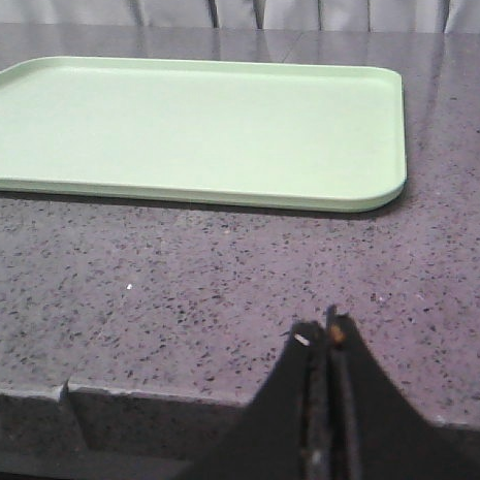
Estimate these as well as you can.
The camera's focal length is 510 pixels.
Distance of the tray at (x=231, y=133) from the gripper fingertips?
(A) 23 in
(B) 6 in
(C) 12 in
(C) 12 in
